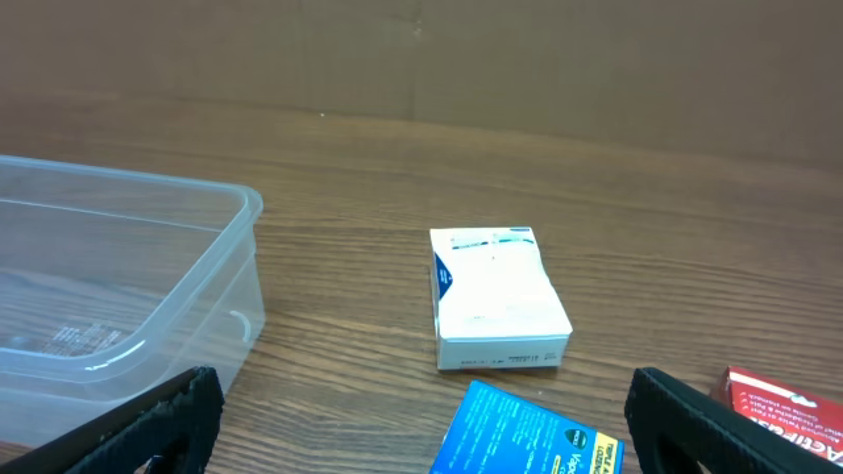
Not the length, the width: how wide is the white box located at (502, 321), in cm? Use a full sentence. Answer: The white box located at (502, 321) measures 7.9cm across.
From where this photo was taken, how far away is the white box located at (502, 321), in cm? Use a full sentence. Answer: Seen from the camera, the white box located at (502, 321) lies at a depth of 25.9cm.
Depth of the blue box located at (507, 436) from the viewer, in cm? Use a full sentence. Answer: The blue box located at (507, 436) is at a depth of 21.1cm.
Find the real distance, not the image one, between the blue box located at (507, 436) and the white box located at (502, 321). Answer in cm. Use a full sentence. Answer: Measured in 3D, the distance from the blue box located at (507, 436) to the white box located at (502, 321) is 6.8cm.
